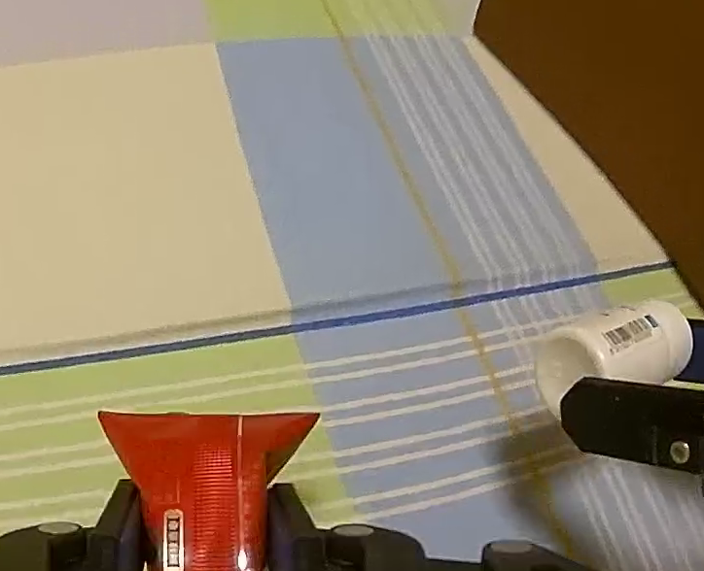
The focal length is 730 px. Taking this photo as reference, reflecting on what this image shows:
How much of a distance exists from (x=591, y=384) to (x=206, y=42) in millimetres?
272

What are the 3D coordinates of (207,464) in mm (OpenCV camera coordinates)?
(-28, 35, 137)

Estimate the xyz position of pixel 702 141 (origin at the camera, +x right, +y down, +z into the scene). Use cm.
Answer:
(15.9, -6.5, 29.5)

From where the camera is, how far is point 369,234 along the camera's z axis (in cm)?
29.8

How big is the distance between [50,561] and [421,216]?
245 mm

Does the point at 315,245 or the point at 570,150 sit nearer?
the point at 315,245

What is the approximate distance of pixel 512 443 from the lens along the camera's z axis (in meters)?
0.255

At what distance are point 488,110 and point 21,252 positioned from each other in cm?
24.1

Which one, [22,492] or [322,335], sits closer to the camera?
[22,492]

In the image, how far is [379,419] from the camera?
0.817 ft

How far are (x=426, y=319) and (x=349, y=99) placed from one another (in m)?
0.128

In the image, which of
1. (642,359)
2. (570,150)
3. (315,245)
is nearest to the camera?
(642,359)

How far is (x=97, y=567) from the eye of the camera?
0.322 feet

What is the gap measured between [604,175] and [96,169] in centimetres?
24.8

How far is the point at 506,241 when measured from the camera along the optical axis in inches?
12.35

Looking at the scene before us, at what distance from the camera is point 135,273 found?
10.29 inches

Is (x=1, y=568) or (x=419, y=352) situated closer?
(x=1, y=568)

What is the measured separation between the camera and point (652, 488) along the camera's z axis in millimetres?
256

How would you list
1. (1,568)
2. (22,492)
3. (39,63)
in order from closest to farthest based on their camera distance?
(1,568) → (22,492) → (39,63)

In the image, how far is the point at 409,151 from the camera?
334mm

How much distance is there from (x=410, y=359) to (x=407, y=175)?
0.314ft

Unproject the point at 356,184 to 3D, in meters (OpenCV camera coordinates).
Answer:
(0.002, -0.044, 0.314)

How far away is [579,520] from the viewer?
9.50 inches
